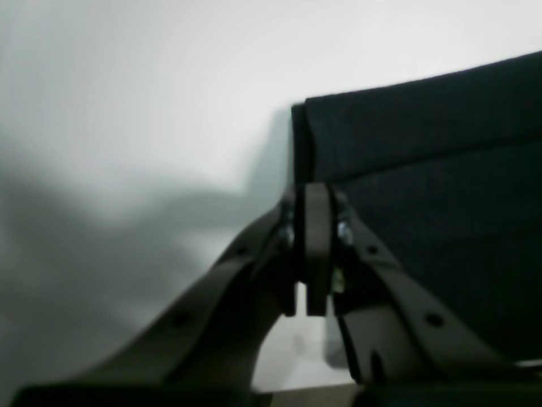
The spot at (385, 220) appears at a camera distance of 17.3 centimeters.
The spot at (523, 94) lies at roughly 16.9 centimeters from the camera.
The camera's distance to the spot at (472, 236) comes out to 16.3 centimeters.
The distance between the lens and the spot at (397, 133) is 18.5 centimeters.
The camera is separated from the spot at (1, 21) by 25.2 centimeters.
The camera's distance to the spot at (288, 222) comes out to 9.8 centimeters.
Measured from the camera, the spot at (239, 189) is 21.2 centimeters away.
